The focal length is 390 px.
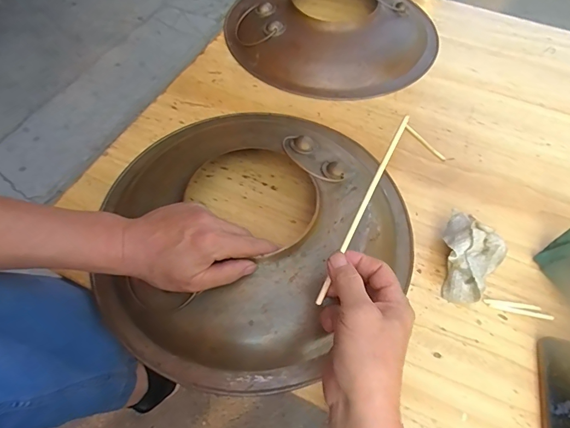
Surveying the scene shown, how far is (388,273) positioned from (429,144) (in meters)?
0.279

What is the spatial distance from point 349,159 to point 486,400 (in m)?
0.300

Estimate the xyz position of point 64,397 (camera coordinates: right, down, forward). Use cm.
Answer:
(-20.9, 17.4, 37.1)

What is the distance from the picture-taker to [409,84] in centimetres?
61.6

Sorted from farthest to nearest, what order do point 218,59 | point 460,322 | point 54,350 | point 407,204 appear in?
point 218,59 > point 407,204 > point 460,322 > point 54,350

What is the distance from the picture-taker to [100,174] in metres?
0.507

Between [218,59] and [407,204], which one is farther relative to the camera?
[218,59]

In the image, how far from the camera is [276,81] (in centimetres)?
60.6

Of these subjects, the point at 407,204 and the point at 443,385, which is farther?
the point at 407,204

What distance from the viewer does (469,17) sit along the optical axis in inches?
27.90

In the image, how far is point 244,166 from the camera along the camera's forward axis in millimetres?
517

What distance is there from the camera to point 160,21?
4.645 feet

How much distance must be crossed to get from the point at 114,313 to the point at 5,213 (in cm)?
14.5

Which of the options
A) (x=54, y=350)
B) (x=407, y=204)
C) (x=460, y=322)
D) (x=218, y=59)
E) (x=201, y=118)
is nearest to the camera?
(x=54, y=350)

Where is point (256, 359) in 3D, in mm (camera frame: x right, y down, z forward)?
(-28, 139, 375)

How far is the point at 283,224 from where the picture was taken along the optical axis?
1.554 ft

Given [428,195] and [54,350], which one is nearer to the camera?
[54,350]

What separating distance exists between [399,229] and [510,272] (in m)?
0.131

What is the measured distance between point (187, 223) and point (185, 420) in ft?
1.950

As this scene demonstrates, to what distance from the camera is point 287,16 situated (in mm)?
612

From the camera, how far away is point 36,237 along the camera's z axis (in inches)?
12.35

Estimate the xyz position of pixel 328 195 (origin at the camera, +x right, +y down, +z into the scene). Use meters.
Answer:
(0.049, -0.021, 0.442)

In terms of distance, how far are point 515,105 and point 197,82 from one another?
1.599ft
